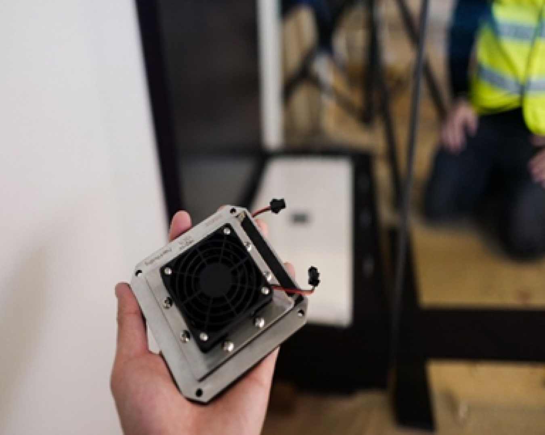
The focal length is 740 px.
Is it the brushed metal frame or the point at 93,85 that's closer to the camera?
brushed metal frame

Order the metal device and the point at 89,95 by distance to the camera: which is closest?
metal device

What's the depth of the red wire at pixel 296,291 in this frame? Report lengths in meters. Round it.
0.47

